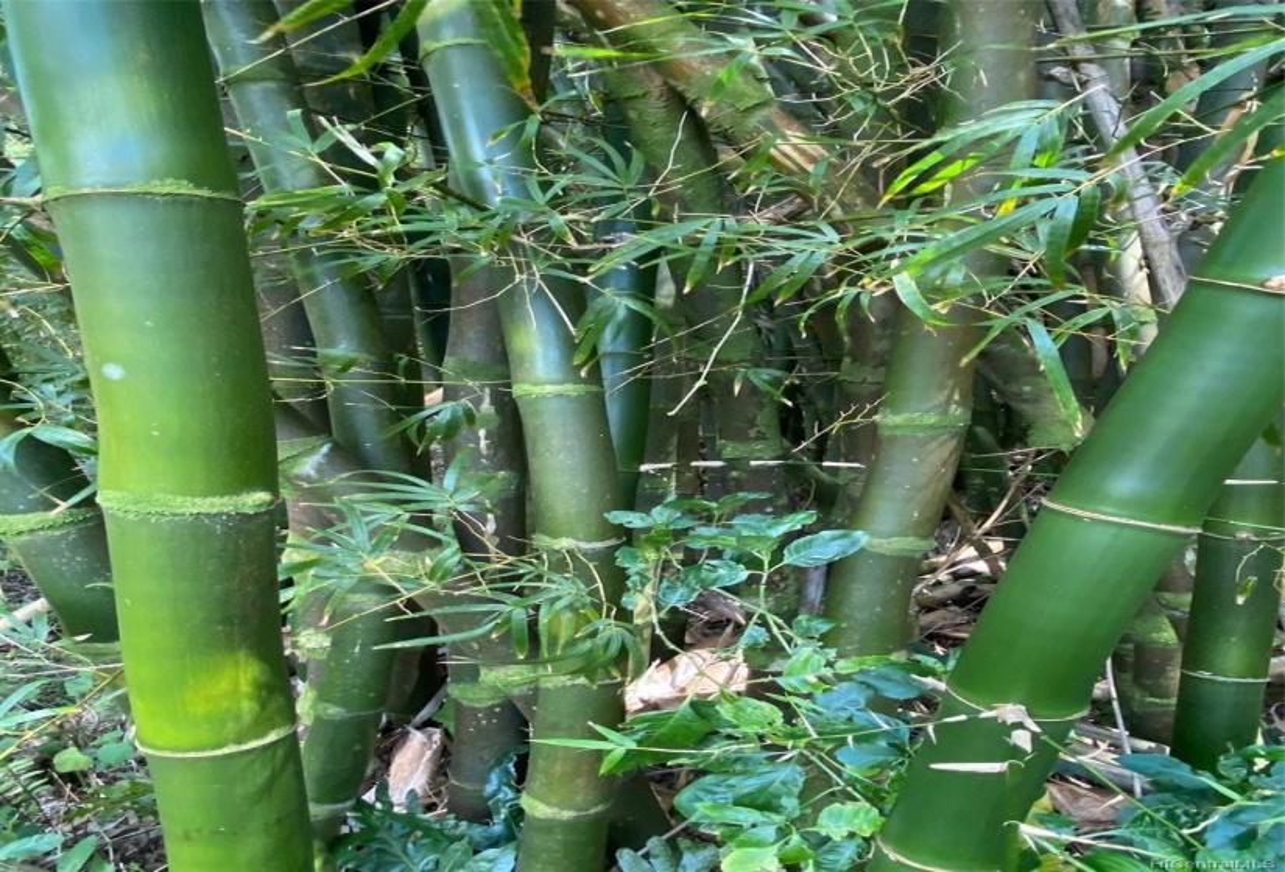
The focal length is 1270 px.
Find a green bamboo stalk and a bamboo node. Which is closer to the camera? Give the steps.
Green bamboo stalk: pixel (485, 531), depth: about 141.9 cm
Bamboo node: pixel (186, 503), depth: about 84.5 cm
Compare the depths: 84.5 < 141.9
Answer: bamboo node
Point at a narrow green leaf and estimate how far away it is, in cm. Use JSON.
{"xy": [1056, 374], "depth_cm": 100.7}
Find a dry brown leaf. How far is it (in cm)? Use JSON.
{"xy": [686, 679], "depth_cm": 159.5}
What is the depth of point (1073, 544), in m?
0.876
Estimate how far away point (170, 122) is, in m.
0.803
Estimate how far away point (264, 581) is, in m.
0.895
